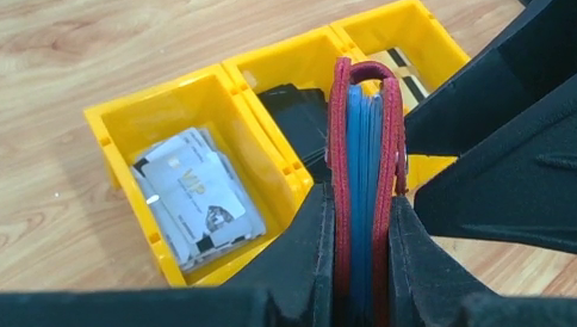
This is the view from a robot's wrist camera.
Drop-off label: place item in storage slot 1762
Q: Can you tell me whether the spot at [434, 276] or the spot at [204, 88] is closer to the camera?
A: the spot at [434, 276]
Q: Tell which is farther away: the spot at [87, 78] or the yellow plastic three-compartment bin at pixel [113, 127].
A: the spot at [87, 78]
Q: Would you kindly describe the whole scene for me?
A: Three connected yellow compartments sit on a light wood-grain surface, with pale cards marked "VIP" in one and dark flat items in the one beside it. In front of them, a dark gripper holds a thin object with a dark red edge and blue layers inside.
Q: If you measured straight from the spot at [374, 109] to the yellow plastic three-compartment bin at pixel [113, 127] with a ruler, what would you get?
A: approx. 0.370 m
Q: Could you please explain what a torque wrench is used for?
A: A torque wrench is used to tighten a fastener to a specific torque.
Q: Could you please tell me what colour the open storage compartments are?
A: The open storage compartments are bright yellow.
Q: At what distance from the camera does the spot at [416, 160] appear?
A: approx. 0.487 m
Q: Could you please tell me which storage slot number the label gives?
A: The label gives storage slot 1762.
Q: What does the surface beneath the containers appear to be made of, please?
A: Wood or a wood-look material
